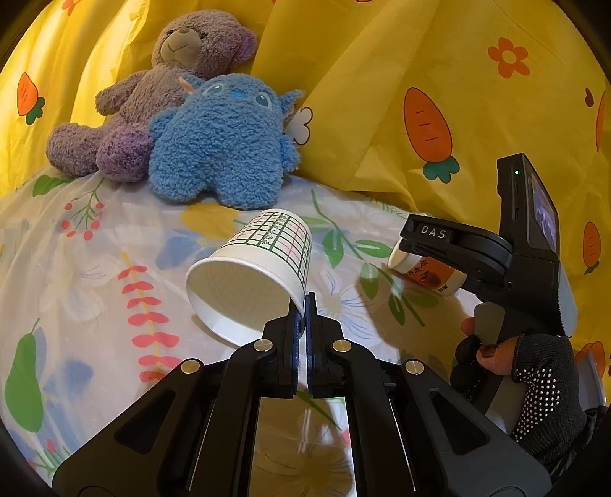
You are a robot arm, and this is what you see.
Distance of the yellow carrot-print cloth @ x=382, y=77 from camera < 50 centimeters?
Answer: yes
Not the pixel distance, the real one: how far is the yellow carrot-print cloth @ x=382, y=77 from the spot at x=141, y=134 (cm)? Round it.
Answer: 28 centimeters
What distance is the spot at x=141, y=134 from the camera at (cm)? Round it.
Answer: 20 centimeters
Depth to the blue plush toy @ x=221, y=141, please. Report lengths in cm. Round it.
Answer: 23 centimeters
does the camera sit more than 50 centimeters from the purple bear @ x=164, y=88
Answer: no
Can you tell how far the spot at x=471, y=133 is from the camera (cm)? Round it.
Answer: 27 centimeters
